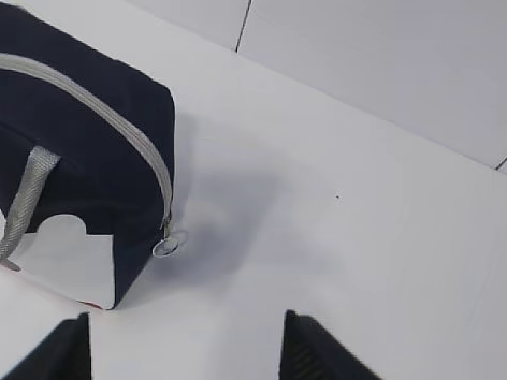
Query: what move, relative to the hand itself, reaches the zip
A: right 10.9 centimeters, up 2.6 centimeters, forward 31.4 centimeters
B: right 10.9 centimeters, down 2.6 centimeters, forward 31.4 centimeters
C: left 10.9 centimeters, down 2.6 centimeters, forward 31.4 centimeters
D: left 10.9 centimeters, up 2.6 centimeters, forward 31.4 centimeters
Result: D
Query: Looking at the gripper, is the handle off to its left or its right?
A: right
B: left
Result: B
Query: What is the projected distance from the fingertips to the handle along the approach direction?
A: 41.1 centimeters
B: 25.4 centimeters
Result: B
